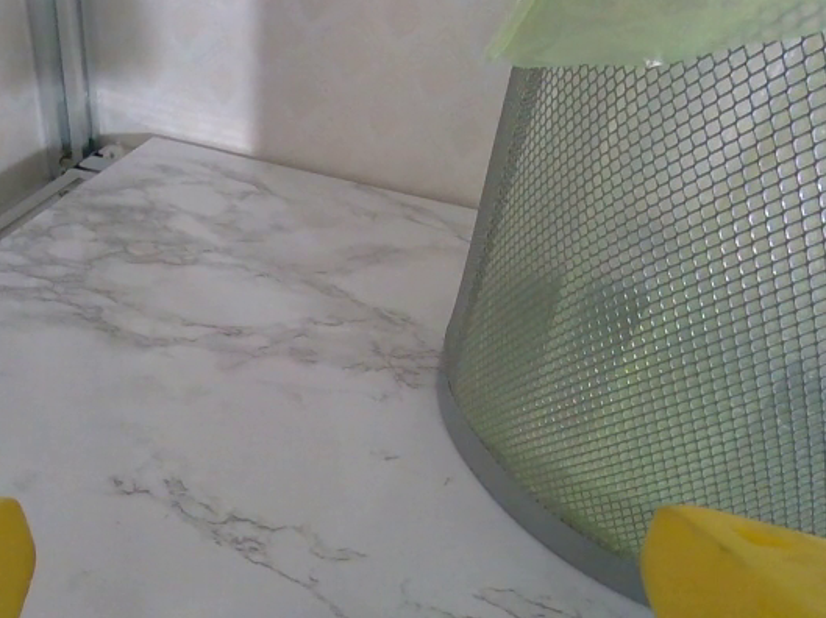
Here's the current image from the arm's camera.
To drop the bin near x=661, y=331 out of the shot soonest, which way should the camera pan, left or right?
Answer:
left
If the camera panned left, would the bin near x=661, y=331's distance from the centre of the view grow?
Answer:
yes
